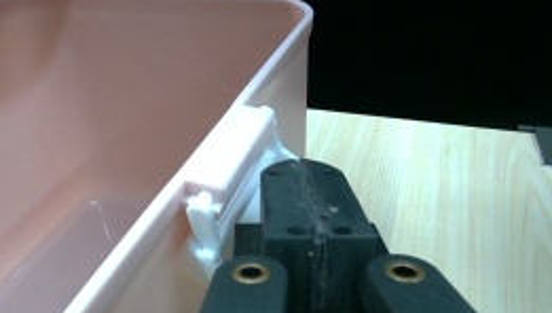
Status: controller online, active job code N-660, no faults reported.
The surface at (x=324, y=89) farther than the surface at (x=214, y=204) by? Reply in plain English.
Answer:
Approximately 79.4 centimetres.
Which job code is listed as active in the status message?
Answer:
The active job code is N-660.
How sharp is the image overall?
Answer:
Slightly soft and grainy
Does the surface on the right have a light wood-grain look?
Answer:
Yes, it has a pale wood-grain look.
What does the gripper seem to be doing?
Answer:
Working a container's side latch
